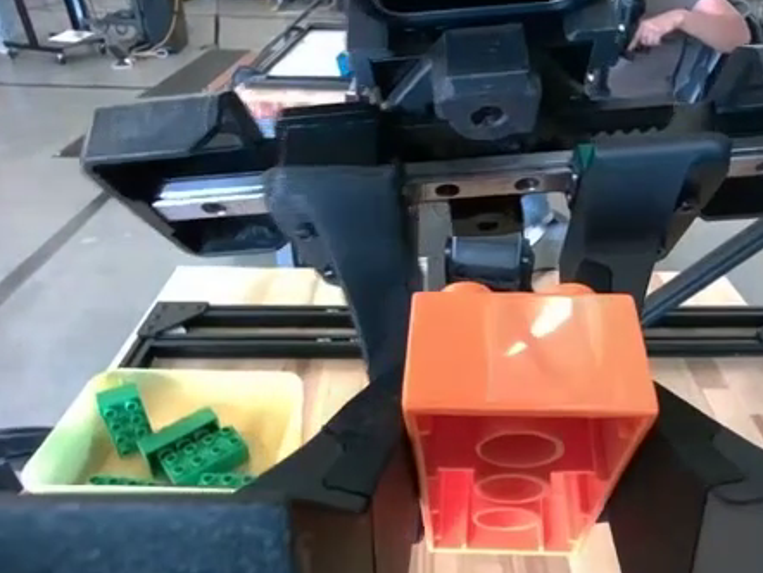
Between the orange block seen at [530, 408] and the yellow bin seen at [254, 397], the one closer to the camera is the orange block.
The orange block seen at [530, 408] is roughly 1.3 inches across.
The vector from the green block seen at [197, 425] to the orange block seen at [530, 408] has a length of 19.1 inches.
